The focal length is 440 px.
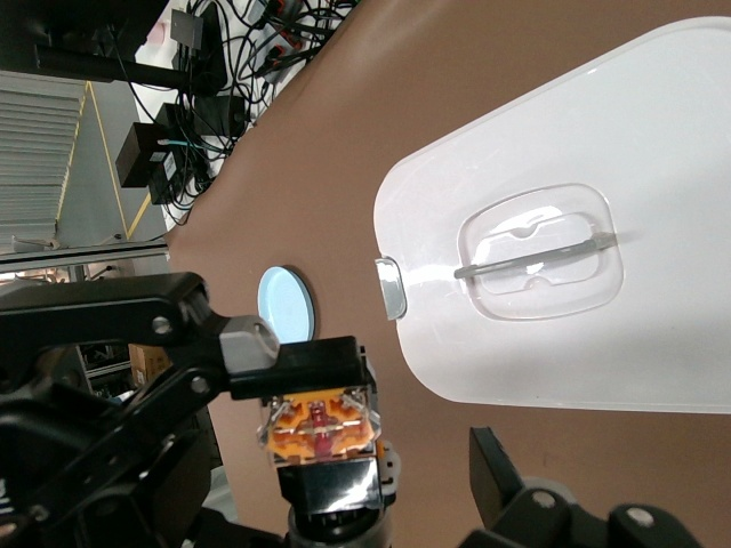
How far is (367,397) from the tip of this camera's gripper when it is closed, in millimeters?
18

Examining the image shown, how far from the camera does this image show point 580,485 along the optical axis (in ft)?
1.624

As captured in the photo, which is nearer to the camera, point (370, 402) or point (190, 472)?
point (190, 472)

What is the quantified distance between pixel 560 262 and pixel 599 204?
4.9 centimetres

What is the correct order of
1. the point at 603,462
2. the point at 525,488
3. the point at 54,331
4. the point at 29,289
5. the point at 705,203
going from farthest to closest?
the point at 603,462 → the point at 705,203 → the point at 29,289 → the point at 54,331 → the point at 525,488

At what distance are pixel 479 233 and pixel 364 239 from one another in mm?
341

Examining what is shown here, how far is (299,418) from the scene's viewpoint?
16.5cm

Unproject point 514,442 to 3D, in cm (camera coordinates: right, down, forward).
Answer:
(18.3, 20.8, 54.8)

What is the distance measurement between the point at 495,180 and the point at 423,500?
0.538 metres

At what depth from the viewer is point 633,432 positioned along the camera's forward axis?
44.7 centimetres

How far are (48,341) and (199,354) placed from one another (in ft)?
0.176

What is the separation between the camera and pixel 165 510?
0.117 m

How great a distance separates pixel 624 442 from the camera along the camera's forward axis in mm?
455

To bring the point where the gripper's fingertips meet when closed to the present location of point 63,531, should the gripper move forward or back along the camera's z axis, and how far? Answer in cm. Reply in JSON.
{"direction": "back", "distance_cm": 6.2}

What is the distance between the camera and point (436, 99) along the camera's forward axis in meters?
0.565

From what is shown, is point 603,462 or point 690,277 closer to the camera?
point 690,277

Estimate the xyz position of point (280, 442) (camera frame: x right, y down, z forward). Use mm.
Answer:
(-33, 63, 166)

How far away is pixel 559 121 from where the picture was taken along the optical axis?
0.313 meters

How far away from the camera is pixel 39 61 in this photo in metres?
0.836

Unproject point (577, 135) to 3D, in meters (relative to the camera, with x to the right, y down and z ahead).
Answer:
(0.146, -0.098, 0.306)

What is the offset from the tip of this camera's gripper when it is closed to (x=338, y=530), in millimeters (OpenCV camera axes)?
(0, 38, 4)

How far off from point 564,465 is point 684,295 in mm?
312

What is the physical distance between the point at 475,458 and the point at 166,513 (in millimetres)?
91

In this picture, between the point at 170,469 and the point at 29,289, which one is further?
the point at 29,289

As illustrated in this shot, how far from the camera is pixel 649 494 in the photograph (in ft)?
1.456

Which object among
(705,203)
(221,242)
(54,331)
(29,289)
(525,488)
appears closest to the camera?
(525,488)

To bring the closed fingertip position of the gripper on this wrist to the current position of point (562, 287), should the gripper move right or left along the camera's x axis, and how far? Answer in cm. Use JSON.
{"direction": "right", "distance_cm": 15.7}
